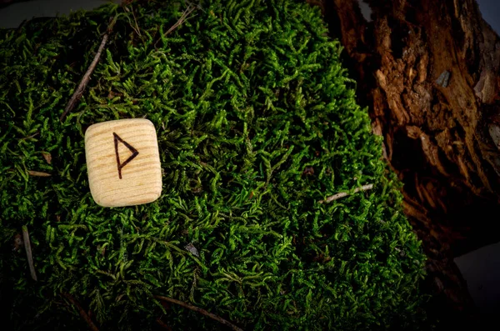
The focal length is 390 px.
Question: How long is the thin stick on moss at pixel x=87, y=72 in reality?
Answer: 1.4 inches

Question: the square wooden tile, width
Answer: 0.8 inches

